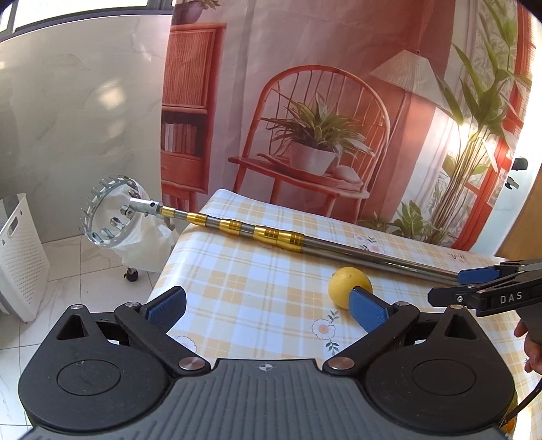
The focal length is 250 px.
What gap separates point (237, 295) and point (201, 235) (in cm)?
13.6

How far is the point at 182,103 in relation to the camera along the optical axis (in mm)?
723

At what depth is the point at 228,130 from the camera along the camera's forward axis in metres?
0.753

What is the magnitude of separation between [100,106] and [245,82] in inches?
24.60

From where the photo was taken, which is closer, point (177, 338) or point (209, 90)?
point (177, 338)

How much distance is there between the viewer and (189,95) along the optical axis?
70.5 cm

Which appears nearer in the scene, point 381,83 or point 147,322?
point 147,322

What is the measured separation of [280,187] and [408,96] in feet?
1.662

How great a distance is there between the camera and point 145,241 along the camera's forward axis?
47.0cm

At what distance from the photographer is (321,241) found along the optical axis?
40.3 centimetres

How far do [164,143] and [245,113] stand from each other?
317 mm

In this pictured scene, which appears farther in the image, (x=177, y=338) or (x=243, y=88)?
(x=243, y=88)

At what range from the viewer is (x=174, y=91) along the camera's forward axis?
704 mm

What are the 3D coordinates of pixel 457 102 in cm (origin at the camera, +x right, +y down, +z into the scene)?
(57.7, -38.3, 53.1)

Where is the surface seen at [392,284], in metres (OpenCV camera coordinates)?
(0.211, 0.093, 0.383)

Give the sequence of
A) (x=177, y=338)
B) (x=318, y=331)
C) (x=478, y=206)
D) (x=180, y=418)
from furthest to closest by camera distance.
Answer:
(x=478, y=206)
(x=318, y=331)
(x=177, y=338)
(x=180, y=418)

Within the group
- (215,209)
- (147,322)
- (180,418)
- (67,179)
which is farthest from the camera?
(67,179)

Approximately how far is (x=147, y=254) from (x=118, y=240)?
0.269 feet

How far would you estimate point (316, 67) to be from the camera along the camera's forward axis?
0.597 metres

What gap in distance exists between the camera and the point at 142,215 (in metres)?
0.434

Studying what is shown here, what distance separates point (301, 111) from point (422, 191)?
18.43 inches

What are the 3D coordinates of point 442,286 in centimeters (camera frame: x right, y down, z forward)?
(33.4, 10.9, 38.9)

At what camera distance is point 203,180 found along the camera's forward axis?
85.9 cm
